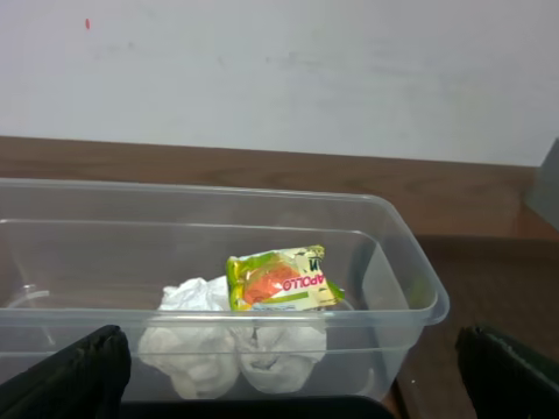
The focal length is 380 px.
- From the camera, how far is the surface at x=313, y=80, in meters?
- Somewhere near 0.571 m.
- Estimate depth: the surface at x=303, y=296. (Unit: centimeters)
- Maybe 28.1 cm.
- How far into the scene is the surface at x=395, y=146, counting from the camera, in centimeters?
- It's 63.4 cm away.
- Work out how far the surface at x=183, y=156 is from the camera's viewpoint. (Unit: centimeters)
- The surface at x=183, y=156 sits about 57.7 cm away.
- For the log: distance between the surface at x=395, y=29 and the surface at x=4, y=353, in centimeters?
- Roughly 57.1 cm.
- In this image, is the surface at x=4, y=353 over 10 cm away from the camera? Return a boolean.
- true
